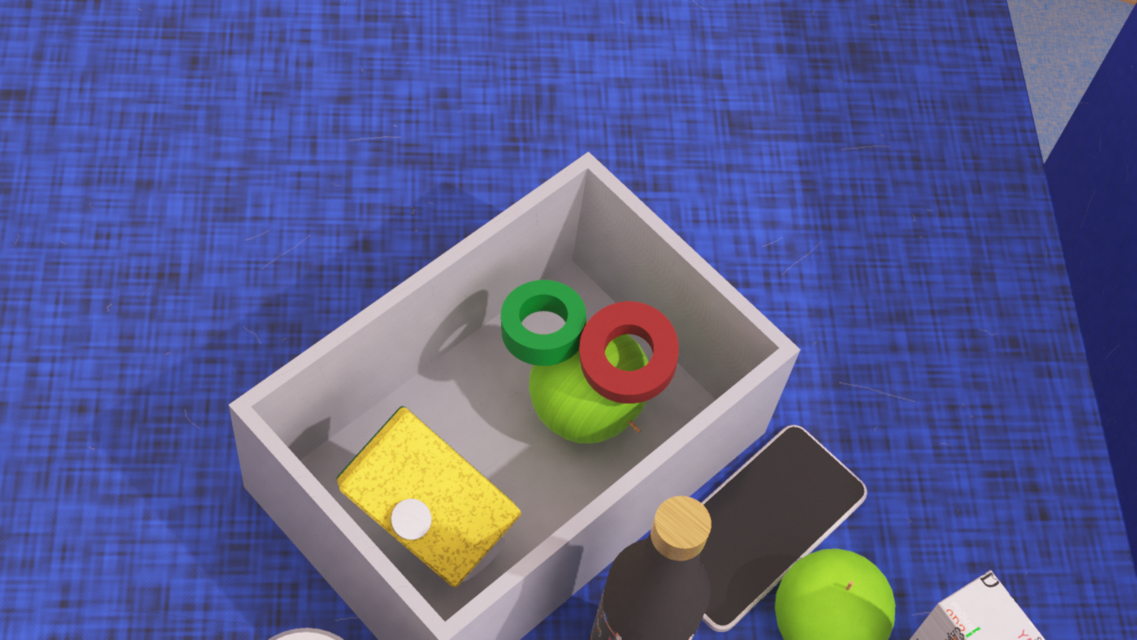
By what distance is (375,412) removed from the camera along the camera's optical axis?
1.151 meters

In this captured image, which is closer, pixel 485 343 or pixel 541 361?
pixel 541 361

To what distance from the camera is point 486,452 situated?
114.4cm

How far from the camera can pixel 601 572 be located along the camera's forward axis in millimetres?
1110

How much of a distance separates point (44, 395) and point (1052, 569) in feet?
2.290

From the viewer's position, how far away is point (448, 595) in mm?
1089

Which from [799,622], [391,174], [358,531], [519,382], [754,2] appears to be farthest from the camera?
[754,2]

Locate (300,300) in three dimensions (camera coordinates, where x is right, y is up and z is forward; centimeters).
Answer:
(-19.1, 1.4, 119.4)

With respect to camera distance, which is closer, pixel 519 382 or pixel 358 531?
pixel 358 531

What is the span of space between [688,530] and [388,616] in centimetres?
22.9

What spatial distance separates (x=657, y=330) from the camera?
1.078 meters

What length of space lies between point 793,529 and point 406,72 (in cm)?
46.9

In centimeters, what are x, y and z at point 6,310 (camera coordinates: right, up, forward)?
(-39.3, 0.7, 116.9)

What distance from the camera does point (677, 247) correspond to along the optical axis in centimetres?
110.2

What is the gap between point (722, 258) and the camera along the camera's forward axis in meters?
1.244

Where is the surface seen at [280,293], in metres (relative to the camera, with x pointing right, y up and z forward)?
(-0.206, 0.019, 1.196)

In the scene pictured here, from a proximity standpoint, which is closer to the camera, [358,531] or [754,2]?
[358,531]

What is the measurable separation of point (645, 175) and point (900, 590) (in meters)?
0.368

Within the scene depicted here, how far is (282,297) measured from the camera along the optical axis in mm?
1194

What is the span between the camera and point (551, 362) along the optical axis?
1.087m

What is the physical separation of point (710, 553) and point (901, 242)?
0.306 m

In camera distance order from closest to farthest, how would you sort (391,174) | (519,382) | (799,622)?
1. (799,622)
2. (519,382)
3. (391,174)

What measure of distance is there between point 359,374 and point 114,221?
249 mm
